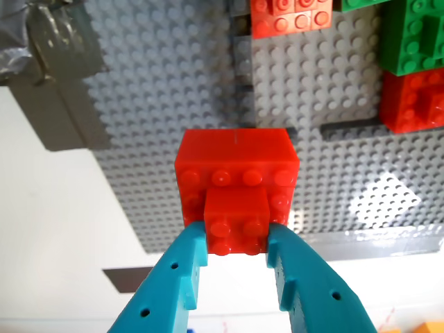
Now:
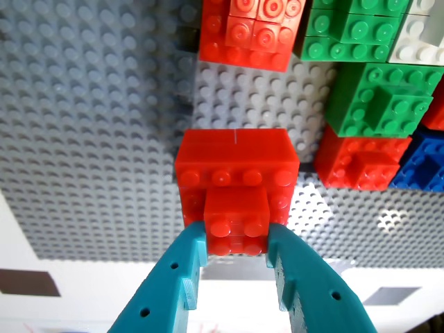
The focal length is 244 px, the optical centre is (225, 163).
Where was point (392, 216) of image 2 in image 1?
out of view
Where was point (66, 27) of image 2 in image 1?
[150, 49]
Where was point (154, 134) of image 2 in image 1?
[223, 122]
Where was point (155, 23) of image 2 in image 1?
[213, 26]
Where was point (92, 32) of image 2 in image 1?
[168, 47]
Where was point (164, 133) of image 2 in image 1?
[231, 118]
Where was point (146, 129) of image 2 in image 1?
[216, 119]
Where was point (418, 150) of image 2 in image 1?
out of view
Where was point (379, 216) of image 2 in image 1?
out of view
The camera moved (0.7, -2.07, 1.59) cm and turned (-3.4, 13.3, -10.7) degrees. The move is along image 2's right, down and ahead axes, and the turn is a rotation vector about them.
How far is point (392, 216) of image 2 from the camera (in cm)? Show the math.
Match in image 1: out of view, so can't triangulate
Estimated depth ≈ 16.7 cm
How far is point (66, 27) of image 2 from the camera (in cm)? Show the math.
Match in image 1: (150, 49)
Lens distortion: small
With the camera's turn undone = (150, 49) rotated by (3.4, -13.3, 10.7) degrees = (107, -1)
Parallax in x = 107 − 66 = 41 px
Pixels from centre = 107 − 225 = -118 px
Depth = (focal length × move right − pixels from centre × move ahead) ÷ parallax = (244 × 0.7 − (-118) × 1.59) ÷ 41 = (170.8 − (-187.62)) ÷ 41 = 358.42 ÷ 41 = 8.7 cm
